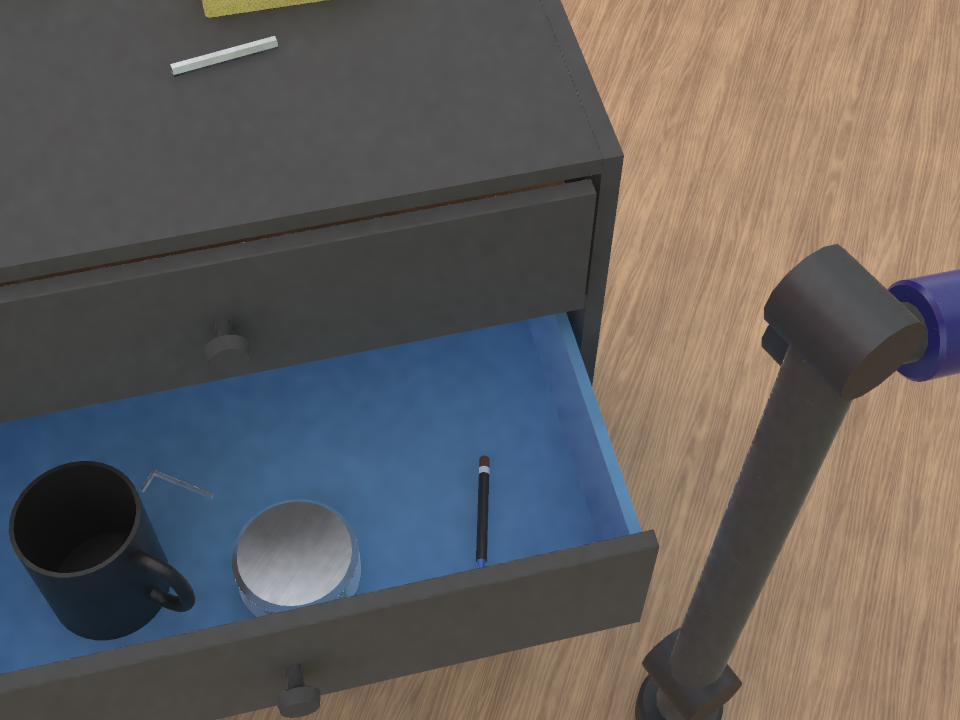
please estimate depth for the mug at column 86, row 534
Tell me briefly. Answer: I'd estimate 92.3 centimeters.
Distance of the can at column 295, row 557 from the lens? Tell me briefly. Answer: Looks like 88.8 centimeters.
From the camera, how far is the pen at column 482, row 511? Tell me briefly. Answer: 93.9 centimeters.
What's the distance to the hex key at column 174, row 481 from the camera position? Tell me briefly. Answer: Depth: 95.6 centimeters.
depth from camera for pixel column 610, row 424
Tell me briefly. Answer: The depth is 131.8 centimeters.
